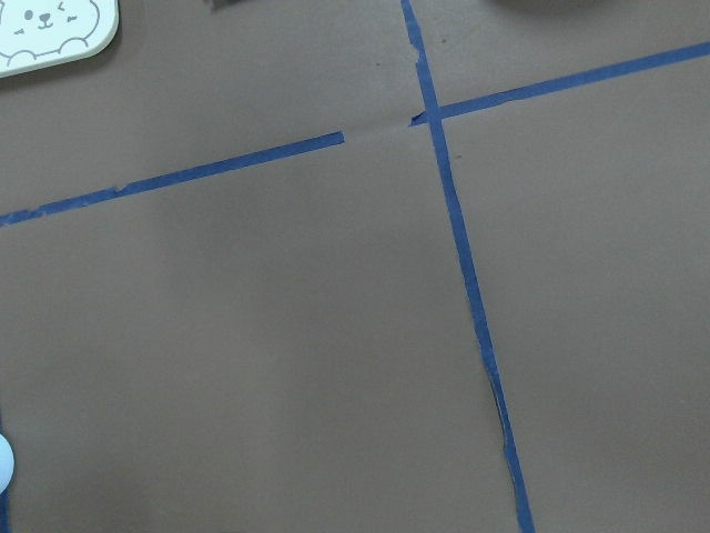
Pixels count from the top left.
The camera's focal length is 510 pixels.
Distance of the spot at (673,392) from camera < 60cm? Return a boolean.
True
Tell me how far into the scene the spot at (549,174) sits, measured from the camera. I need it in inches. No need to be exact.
15in from the camera.
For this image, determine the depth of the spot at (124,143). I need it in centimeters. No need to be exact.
Somewhere near 43cm.
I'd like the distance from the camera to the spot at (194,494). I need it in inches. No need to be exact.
Somewhere near 15in.
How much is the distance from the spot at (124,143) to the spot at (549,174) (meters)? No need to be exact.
approx 0.34m
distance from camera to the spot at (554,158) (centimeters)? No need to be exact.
Roughly 39cm.
